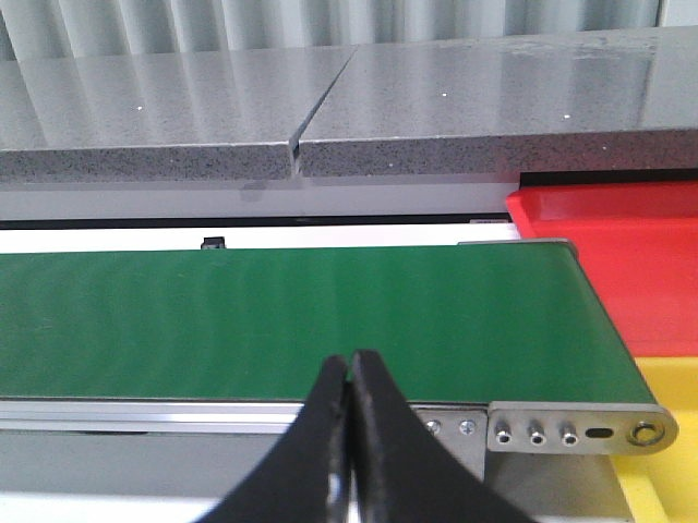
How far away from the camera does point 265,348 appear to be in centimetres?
29.1

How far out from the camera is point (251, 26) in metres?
1.091

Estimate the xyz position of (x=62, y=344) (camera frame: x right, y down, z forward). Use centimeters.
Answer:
(-15.9, 5.4, 30.5)

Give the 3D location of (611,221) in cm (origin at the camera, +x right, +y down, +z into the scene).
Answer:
(25.8, -2.6, 52.6)

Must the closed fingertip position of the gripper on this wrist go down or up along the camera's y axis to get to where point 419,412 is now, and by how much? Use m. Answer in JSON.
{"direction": "down", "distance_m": 0.044}

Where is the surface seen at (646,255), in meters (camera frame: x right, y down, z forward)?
(0.265, 0.006, 0.478)

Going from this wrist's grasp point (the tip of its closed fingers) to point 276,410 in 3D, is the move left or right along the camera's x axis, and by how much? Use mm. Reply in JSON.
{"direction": "left", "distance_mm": 36}

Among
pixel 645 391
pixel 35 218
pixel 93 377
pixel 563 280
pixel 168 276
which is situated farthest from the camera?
pixel 35 218

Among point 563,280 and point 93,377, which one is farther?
point 563,280

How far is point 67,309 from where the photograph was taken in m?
0.335

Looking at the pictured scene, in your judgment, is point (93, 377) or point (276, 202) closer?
point (93, 377)

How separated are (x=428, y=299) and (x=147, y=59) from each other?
3.152 feet

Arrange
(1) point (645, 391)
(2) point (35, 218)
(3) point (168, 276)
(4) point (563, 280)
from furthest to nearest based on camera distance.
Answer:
(2) point (35, 218) > (3) point (168, 276) > (4) point (563, 280) > (1) point (645, 391)

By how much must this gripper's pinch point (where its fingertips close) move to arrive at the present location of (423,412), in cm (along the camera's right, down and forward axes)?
(3.3, 4.4, 13.3)

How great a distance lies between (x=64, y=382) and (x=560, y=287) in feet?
0.917

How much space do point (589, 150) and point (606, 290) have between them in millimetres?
136

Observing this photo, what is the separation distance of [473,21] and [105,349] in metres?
0.982

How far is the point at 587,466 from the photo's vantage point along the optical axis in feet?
0.870

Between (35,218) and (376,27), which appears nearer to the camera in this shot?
(35,218)

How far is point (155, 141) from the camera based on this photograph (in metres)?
0.555

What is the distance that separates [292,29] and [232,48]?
13.2 centimetres

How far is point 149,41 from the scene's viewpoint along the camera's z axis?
1.138 m

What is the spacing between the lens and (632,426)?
0.783ft

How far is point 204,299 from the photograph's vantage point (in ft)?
1.097

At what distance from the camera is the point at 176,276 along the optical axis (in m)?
0.361

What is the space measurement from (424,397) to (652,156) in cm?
37.1

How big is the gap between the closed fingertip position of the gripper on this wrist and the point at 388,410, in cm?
3.0
